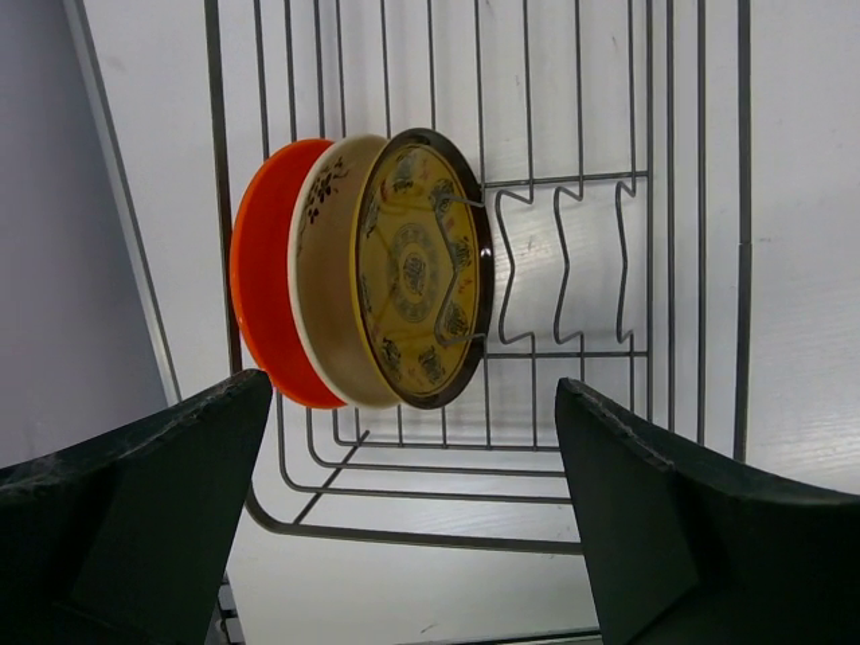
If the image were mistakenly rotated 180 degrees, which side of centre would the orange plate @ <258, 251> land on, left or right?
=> right
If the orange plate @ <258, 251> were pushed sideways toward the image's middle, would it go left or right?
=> right
